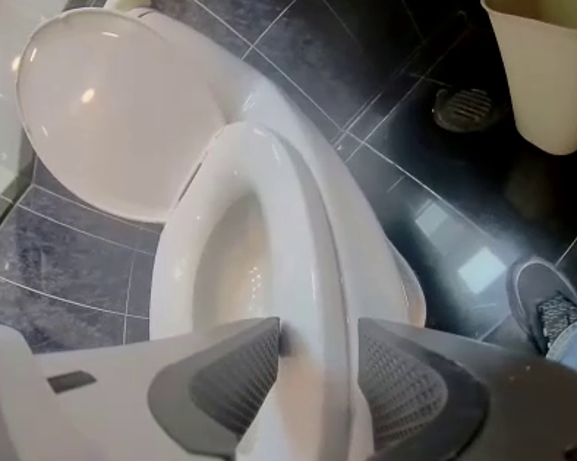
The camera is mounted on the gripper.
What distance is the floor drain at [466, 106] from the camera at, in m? 0.415
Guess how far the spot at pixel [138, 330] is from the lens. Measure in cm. 52.1
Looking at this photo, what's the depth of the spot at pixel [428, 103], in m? 0.504
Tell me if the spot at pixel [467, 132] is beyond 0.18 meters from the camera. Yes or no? Yes.
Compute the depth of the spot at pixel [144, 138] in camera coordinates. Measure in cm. 34.7
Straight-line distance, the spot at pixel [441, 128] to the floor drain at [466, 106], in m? 0.096
